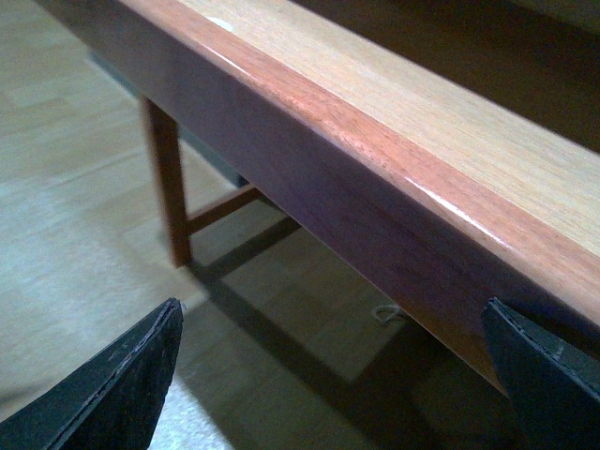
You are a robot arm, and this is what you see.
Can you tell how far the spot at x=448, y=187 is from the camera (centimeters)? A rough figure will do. approximately 10cm
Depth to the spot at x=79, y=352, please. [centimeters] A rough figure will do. approximately 76cm
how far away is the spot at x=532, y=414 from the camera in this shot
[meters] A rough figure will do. approximately 0.08m
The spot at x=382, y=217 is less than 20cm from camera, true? yes
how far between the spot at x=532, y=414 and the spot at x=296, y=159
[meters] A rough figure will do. approximately 0.10m
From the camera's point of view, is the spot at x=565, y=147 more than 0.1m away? yes
